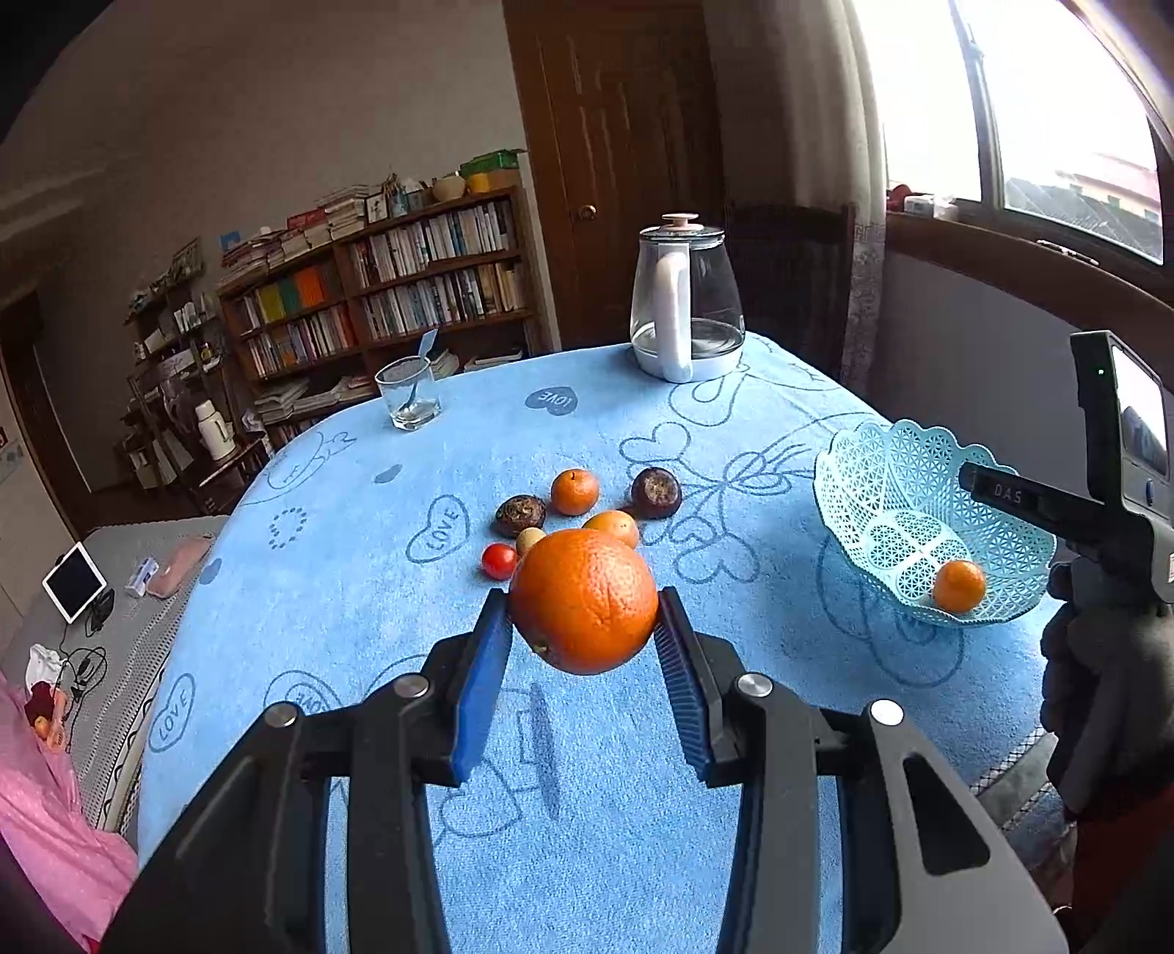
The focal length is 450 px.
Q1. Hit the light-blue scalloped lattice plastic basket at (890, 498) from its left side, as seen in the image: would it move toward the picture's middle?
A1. no

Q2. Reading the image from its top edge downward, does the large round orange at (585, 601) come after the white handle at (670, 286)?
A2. yes

